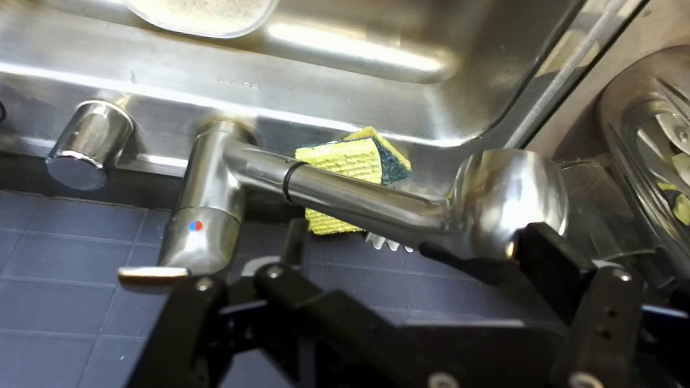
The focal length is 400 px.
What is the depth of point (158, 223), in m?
0.420
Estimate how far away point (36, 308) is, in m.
0.345
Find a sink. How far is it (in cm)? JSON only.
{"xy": [188, 69], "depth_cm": 35.5}
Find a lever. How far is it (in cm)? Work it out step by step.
Location: (153, 273)
Opposite edges: (117, 275), (190, 275)
Span in pixels = 190 − 117 = 73 px
Actual span ≈ 3.0 cm
Depth = focal length × actual span ÷ span in pixels = 400 × 3.0 ÷ 73 = 16.4 cm
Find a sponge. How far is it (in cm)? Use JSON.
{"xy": [345, 157], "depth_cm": 33.3}
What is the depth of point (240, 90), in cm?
35.5
